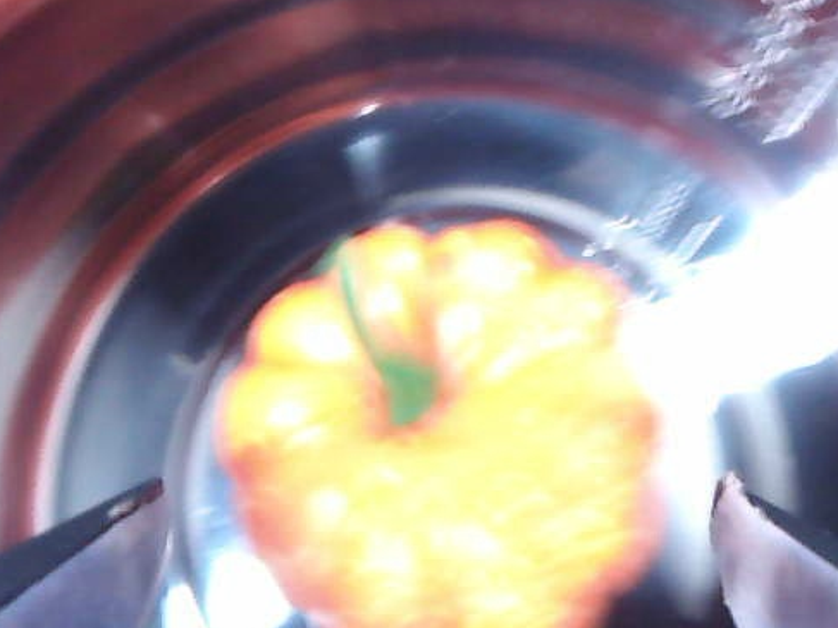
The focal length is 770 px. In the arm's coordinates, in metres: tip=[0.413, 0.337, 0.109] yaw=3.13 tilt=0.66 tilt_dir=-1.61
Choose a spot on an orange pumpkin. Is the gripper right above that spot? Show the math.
Orange pumpkin: at (439, 446)
Where the gripper would land: (443, 499)
Gap right in the picture ≈ -0.001 m
Gap up in the picture ≈ 0.007 m
Picture right, in the arm's axes = (cos(yaw), sin(yaw)) = (cos(3.13), sin(3.13)) = (-1.000, 0.012)
Picture up, in the arm's axes = (-sin(yaw), cos(yaw)) = (-0.012, -1.000)
Move = gap right × picture right + gap up × picture up = -0.001 × (-1.000, 0.012) + 0.007 × (-0.012, -1.000) = (0.001, -0.007) m
New position = tip + move = (0.413, 0.337) + (0.001, -0.007) = (0.414, 0.330) m
Length of the move = √(0.001² + (-0.007)²) = 0.007 m
Lined up (within 0.02 m)? 0.007 < 0.02, so yes
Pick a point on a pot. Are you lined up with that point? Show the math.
Pot: at (35, 283)
Where the gripper would land: (443, 499)
Gap right in the picture ≈ -0.087 m
Gap up in the picture ≈ 0.047 m
Picture right, in the arm's axes = (cos(yaw), sin(yaw)) = (cos(3.13), sin(3.13)) = (-1.000, 0.012)
Picture up, in the arm's axes = (-sin(yaw), cos(yaw)) = (-0.012, -1.000)
Move = gap right × picture right + gap up × picture up = -0.087 × (-1.000, 0.012) + 0.047 × (-0.012, -1.000) = (0.086, -0.048) m
New position = tip + move = (0.413, 0.337) + (0.086, -0.048) = (0.499, 0.289) m
Length of the move = √(0.086² + (-0.048)²) = 0.098 m
Lined up (within 0.02 m)? 0.098 ≥ 0.02, so no
